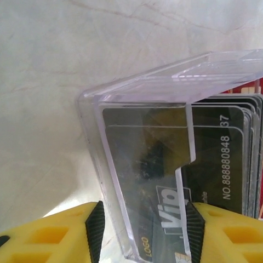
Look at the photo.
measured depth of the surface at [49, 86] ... 8.5 cm.
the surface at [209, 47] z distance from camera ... 13.7 cm.
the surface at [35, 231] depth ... 6.8 cm.
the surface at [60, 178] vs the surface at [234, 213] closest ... The surface at [234, 213].
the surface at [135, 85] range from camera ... 10.2 cm.
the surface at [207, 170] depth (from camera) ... 8.0 cm.
